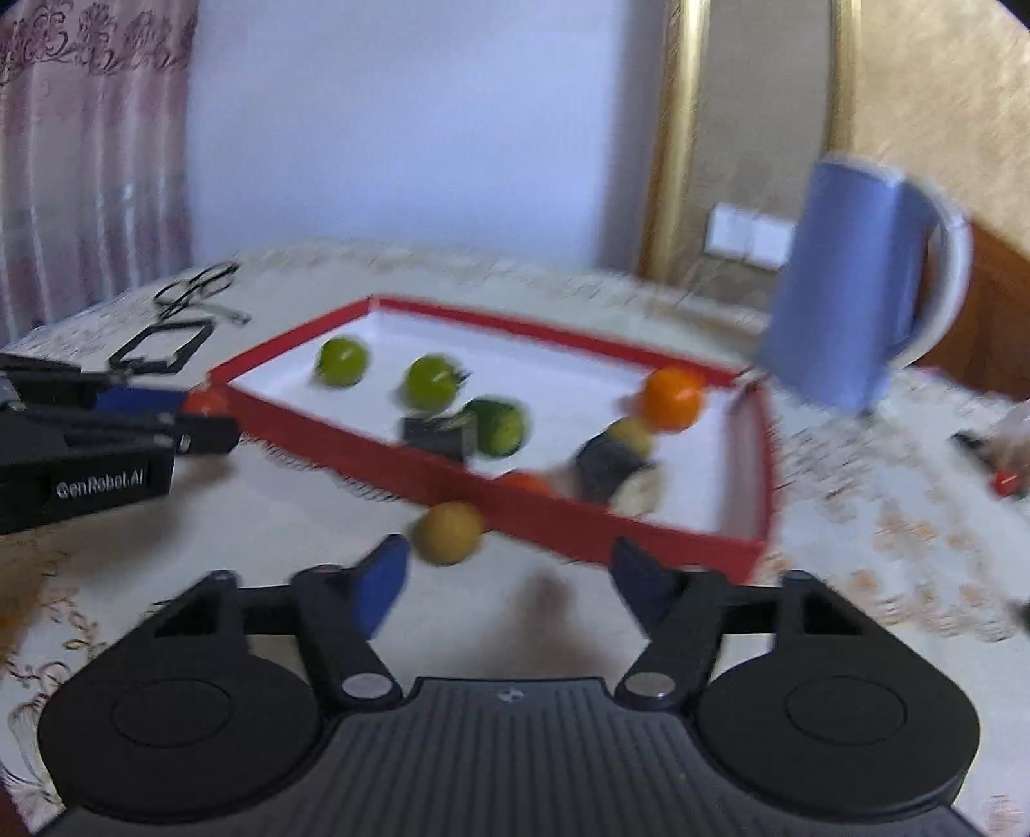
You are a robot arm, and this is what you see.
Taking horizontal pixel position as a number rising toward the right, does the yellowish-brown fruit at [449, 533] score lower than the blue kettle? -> yes
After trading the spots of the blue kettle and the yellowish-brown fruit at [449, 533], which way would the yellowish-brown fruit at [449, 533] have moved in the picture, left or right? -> right
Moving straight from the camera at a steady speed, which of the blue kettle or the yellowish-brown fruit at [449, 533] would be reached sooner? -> the yellowish-brown fruit
